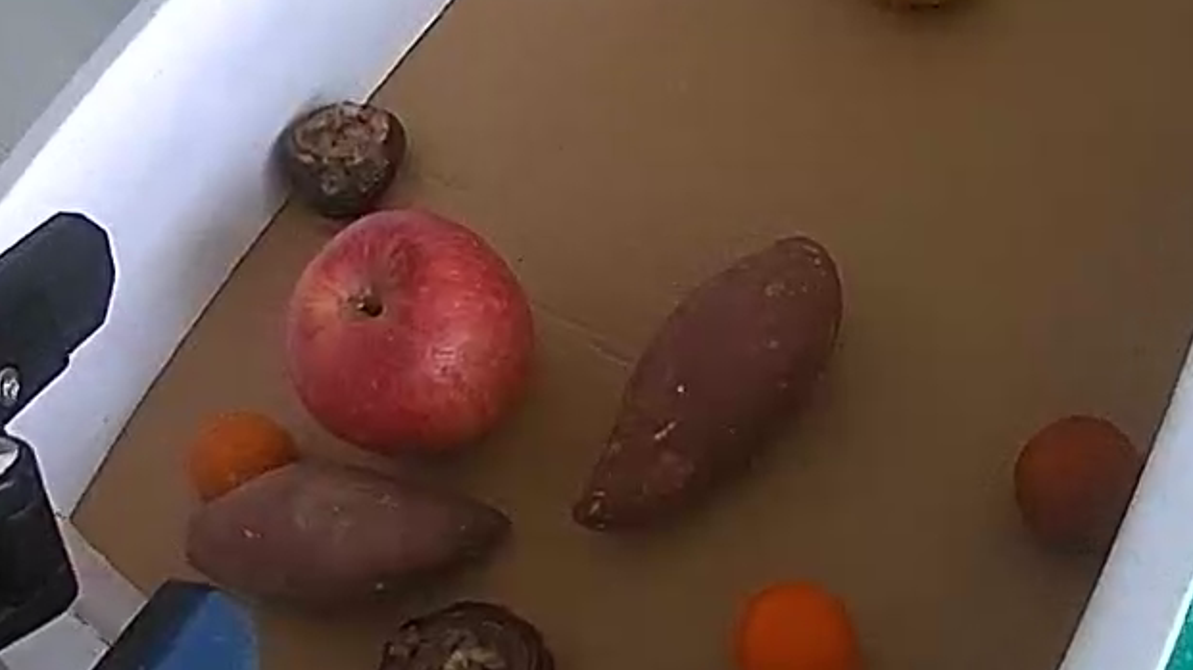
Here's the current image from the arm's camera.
Query: The brown sweet potato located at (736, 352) or the orange located at (790, 647): which is more compact in the real world?
a: the brown sweet potato
b: the orange
Result: b
Query: Would you say the red apple is narrower than 5 cm?
a: No
b: Yes
Result: a
Query: Relative to the orange located at (790, 647), tell me if the red apple is right or left in the image.
a: right
b: left
Result: b
Query: Consider the brown sweet potato. Is the red apple to its right or its left in the image?
a: left
b: right
Result: a
